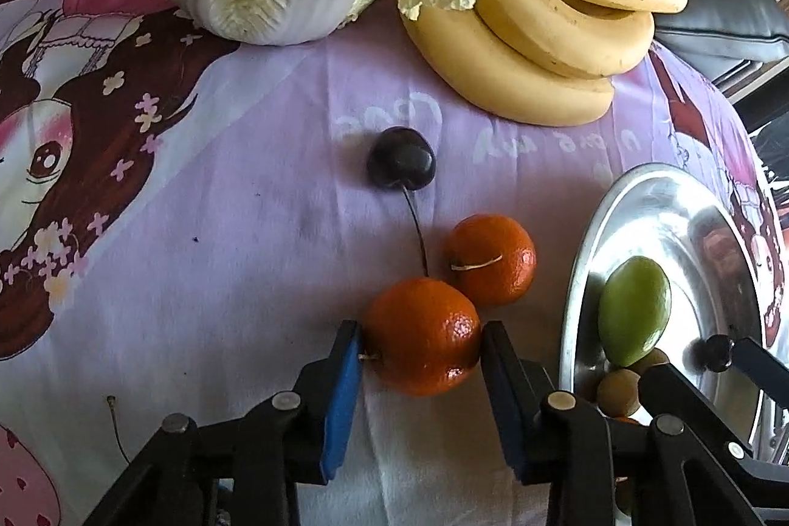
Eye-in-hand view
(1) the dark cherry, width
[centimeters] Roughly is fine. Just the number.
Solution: 3
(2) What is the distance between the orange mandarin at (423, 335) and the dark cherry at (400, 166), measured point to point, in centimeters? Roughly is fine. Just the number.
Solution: 7
